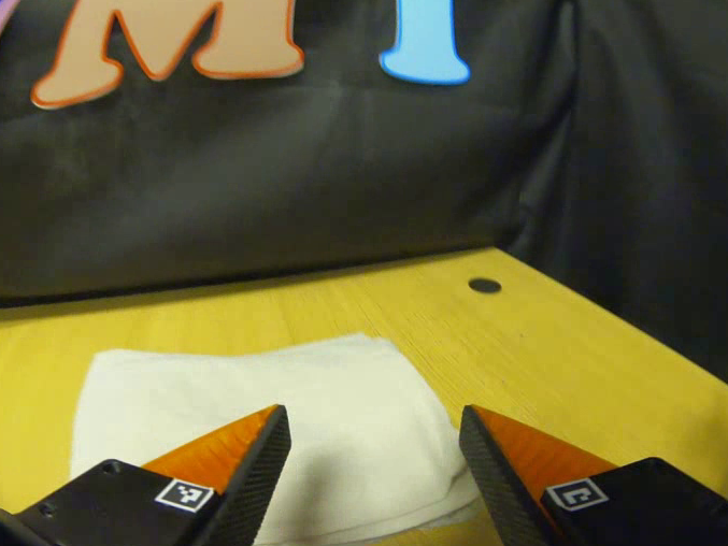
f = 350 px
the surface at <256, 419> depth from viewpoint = 12.8 centimeters
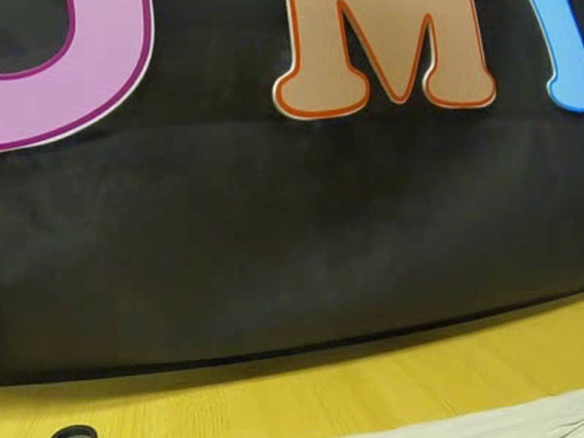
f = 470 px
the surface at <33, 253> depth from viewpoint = 39.4 centimeters
